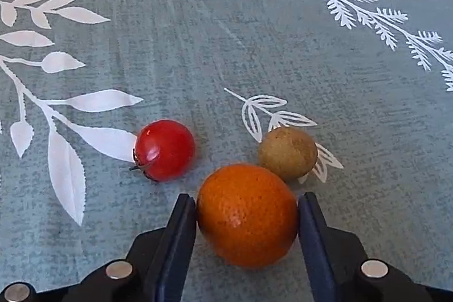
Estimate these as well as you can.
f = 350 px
Question: Is the red tomato at pixel (164, 149) more than 50 millimeters wide from edge to edge? True or false?
Answer: false

Question: Horizontally, relative to the brown-green kiwi, is the red tomato at pixel (164, 149) left or right in the picture?
Answer: left

Question: Is the orange at pixel (248, 215) found to the left or right of the red tomato at pixel (164, 149) in this wrist-cam image?
Answer: right

Question: Down or up in the picture: which way must the orange at pixel (248, 215) go to end up at the red tomato at pixel (164, 149)?
Answer: up

Question: is the brown-green kiwi down or up from the orange at pixel (248, 215) in the frame
Answer: up

